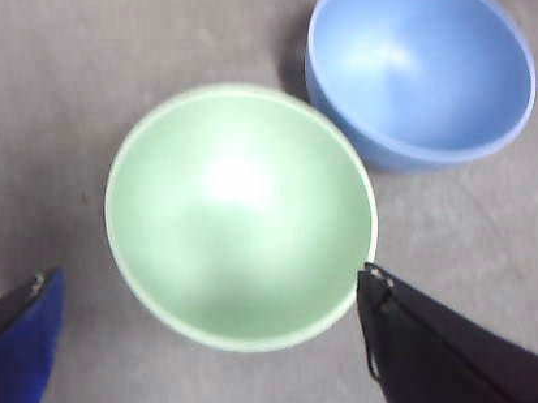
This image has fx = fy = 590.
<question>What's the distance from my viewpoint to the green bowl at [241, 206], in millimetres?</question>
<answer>Around 398mm.</answer>
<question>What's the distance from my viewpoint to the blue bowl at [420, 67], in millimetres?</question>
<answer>Around 452mm.</answer>
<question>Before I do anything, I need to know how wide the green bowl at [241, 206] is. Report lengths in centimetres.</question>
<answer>That'd be about 14.9cm.</answer>
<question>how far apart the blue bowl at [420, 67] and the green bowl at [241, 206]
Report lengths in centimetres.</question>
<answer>They're about 18.1cm apart.</answer>
